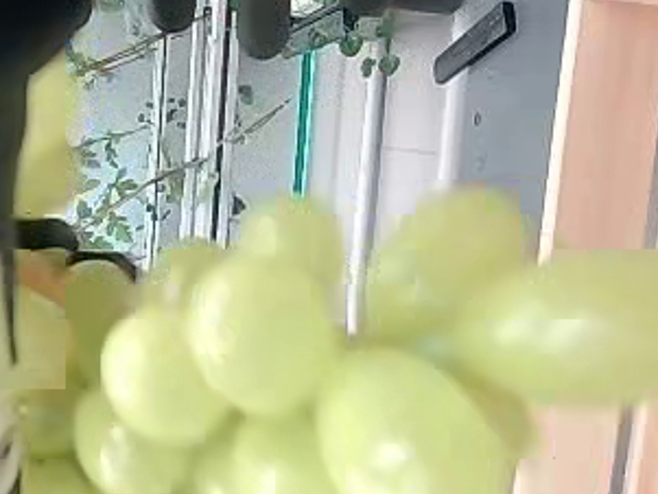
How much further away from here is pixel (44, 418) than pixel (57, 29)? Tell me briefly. 8.7 cm.
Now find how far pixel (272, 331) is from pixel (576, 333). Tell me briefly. About 4.7 cm apart.
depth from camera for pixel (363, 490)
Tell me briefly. Close to 11.8 cm.
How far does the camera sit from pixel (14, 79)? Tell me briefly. I'd say 6.3 cm.
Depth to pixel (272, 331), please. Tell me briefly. Approximately 12.2 cm.
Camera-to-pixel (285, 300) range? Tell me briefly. The camera is 12.5 cm from pixel (285, 300).
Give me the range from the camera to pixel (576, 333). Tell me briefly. 12.1 cm, roughly.
